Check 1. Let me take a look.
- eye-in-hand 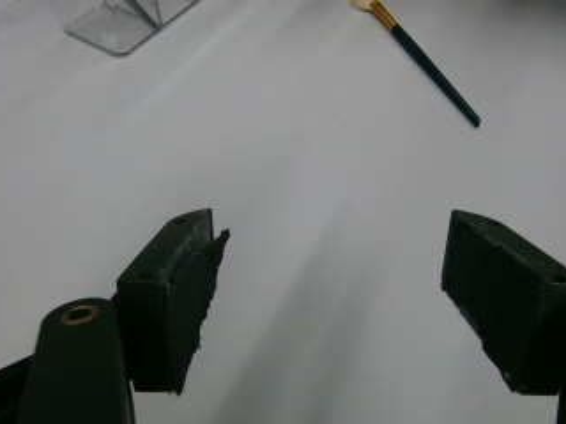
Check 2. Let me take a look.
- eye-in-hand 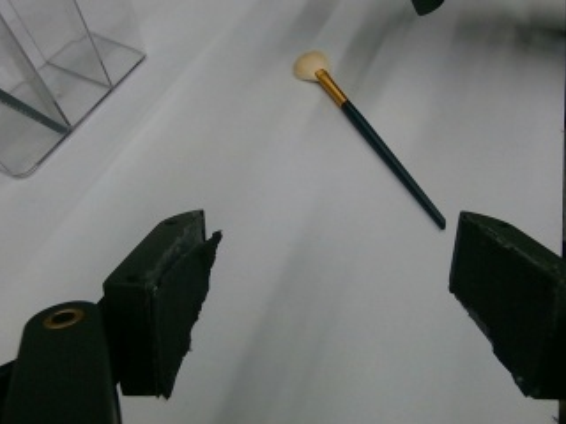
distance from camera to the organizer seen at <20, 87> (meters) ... 0.205
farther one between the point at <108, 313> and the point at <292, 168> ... point at <292, 168>
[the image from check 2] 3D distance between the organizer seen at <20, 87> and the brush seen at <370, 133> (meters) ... 0.202
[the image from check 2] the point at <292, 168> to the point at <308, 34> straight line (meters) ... 0.134
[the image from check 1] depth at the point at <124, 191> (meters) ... 0.216
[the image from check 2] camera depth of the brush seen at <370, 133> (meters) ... 0.251
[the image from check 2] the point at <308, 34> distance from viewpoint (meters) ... 0.306
